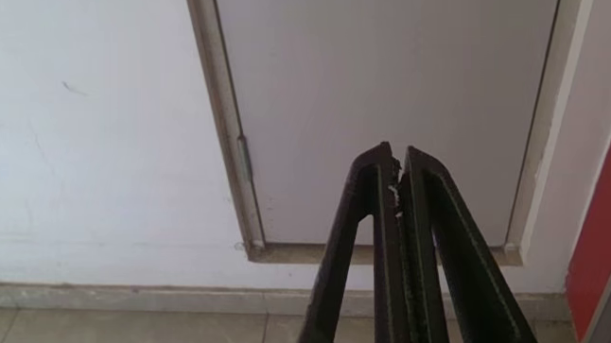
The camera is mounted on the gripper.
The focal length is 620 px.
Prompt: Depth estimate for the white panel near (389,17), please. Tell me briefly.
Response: The white panel near (389,17) sits about 919mm away.

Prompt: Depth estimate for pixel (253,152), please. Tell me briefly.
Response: Pixel (253,152) sits about 1134mm away.

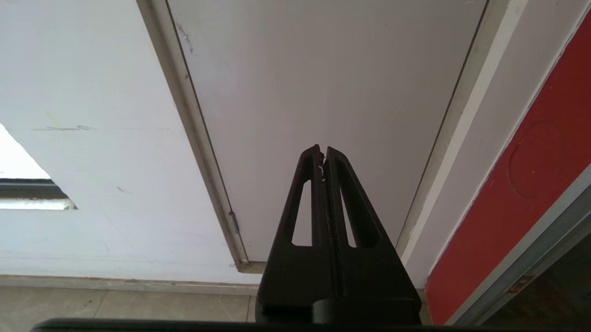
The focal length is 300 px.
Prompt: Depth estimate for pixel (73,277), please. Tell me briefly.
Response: Pixel (73,277) sits about 1207mm away.

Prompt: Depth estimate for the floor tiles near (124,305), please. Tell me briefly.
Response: The floor tiles near (124,305) sits about 1187mm away.

